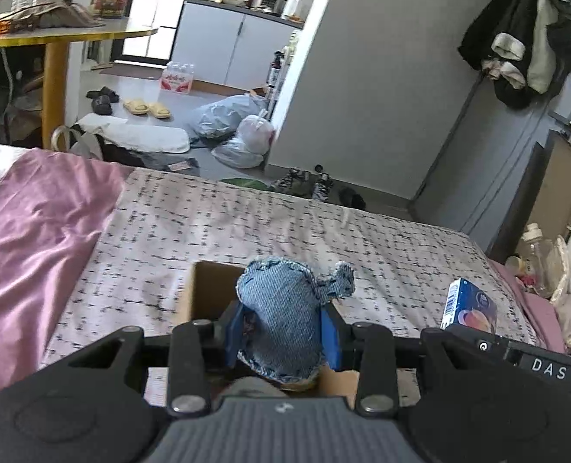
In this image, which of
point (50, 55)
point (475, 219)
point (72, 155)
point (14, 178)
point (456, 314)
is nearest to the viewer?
point (456, 314)

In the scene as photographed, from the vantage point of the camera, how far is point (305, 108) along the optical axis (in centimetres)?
145.9

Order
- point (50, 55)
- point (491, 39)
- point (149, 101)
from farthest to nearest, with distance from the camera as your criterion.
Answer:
1. point (149, 101)
2. point (491, 39)
3. point (50, 55)

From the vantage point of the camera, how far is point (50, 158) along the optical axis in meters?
0.50

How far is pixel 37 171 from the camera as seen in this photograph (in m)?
0.46

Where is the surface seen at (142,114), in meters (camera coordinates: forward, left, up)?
(1.777, 0.886, 0.730)

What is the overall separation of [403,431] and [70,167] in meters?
0.64

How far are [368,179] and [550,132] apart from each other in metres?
1.10

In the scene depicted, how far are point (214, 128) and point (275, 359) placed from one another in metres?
1.62

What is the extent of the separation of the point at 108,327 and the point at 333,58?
1.39 metres

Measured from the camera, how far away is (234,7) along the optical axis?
201.3 centimetres

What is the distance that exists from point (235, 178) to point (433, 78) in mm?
1130

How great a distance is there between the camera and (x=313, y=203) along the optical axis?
67.3 cm

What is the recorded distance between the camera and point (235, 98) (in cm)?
164.2

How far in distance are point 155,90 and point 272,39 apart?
38.77 inches

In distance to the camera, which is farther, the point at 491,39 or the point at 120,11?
the point at 491,39

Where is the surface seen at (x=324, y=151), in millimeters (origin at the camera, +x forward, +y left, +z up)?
(1619, -197, 411)

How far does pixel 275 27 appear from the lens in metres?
2.14

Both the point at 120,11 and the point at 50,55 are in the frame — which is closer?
the point at 50,55

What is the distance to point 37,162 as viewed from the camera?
47.4 centimetres

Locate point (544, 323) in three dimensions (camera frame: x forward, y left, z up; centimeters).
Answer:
(59.5, -65.3, -23.0)

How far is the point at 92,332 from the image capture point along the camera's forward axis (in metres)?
0.31
